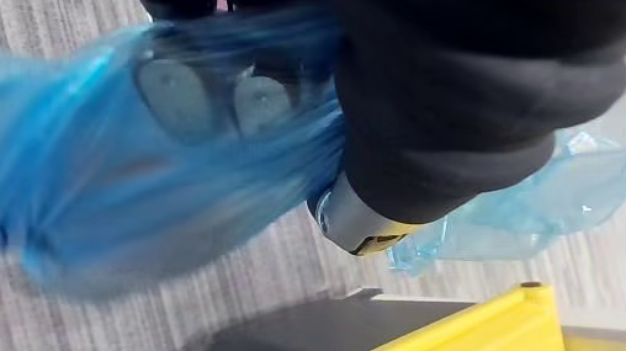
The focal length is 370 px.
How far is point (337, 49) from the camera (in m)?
0.081
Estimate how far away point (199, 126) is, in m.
0.096
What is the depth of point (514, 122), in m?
0.061
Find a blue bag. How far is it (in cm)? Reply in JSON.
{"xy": [137, 179], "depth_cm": 8.0}
